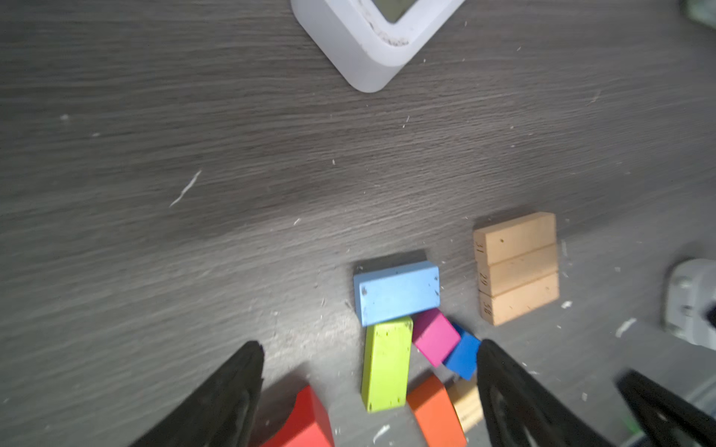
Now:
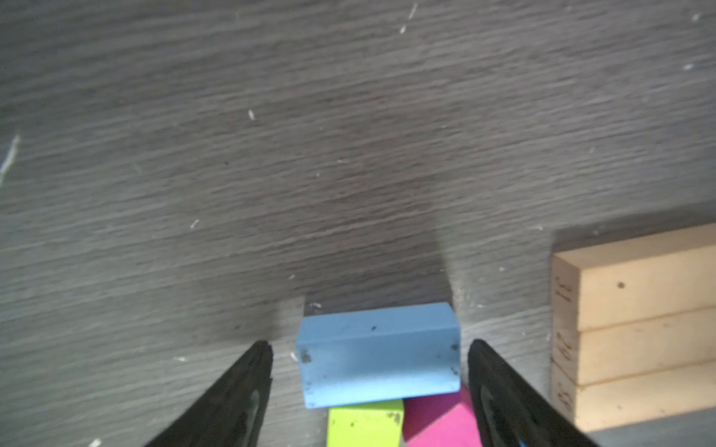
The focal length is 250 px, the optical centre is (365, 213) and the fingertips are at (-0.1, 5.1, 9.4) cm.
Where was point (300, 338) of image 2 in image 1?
[358, 282]
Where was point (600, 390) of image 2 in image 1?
[501, 298]
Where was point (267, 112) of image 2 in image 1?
[341, 161]
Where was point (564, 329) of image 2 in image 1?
[482, 269]
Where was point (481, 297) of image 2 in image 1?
[443, 256]
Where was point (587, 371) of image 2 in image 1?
[495, 288]
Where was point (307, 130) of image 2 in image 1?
[360, 170]
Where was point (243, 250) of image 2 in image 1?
[322, 236]
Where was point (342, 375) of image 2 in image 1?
[382, 301]
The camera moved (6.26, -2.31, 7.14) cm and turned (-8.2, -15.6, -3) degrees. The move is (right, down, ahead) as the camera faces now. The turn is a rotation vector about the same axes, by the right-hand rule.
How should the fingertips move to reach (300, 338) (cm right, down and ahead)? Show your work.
Match in image 1: (358, 282)
Lens distortion: small
Without the rotation = (358, 282) rotated by (8.2, 15.6, 3) degrees = (424, 247)
Parallax in x = 424 - 300 = 124 px
Pixels from centre = 424 - 365 = 59 px
Depth = (focal length * move right - pixels from centre * move ahead) / parallax = (250 * 6.26 - 59 * 7.14) / 124 = (1565 - 421.26) / 124 = 1143.74 / 124 = 9.2 cm
Right of the camera ~ -2.4 cm
Down from the camera ~ 4.3 cm
From the fingertips = (right, down, depth) - fingertips = (-2.4, 4.3, 9.2) - (-0.1, 5.1, 9.4) = (-2.3, -0.8, -0.2) cm
Between the fingers? maybe
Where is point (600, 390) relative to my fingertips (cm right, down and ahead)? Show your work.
Match in image 1: (501, 298)
Lens distortion: small
Without the rotation = (501, 298) rotated by (8.2, 15.6, 3) degrees = (593, 283)
Parallax in y = 283 - 390 = -107 px
Pixels from centre = 283 - 213 = 70 px
Depth = (focal length * move down - pixels from centre * move ahead) / parallax = (250 * (-2.31) - 70 * 7.14) / (-107) = (-577.5 - 499.8) / (-107) = -1077.3 / (-107) = 10.1 cm
Right of the camera ~ 9.5 cm
Down from the camera ~ 6.7 cm
From the fingertips = (right, down, depth) - fingertips = (9.5, 6.7, 10.1) - (-0.1, 5.1, 9.4) = (9.6, 1.6, 0.7) cm
Between the fingers? no
